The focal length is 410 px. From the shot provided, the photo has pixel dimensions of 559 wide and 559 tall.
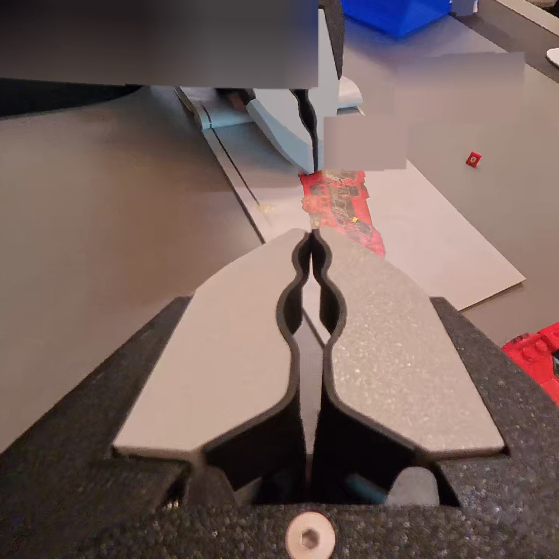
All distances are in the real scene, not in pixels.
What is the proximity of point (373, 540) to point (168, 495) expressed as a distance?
0.030 meters

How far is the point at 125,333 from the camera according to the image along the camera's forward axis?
0.592 feet

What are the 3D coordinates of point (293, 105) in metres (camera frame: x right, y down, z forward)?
(0.010, -0.102, 0.232)

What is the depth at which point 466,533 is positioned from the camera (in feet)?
0.166

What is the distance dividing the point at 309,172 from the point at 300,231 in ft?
0.458

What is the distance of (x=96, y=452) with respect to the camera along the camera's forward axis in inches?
2.68

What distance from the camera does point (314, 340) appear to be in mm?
187

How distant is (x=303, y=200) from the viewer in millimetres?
240

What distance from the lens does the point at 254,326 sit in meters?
0.089

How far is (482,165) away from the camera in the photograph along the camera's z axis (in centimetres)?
28.3

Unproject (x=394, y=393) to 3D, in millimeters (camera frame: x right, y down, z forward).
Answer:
(21, 20, 73)

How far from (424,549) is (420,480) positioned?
0.036 ft

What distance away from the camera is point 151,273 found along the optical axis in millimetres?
200

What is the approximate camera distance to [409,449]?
0.064 meters

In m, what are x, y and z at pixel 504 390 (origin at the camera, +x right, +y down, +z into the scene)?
(0.041, 0.020, 0.071)

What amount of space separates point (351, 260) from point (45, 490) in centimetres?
7.7
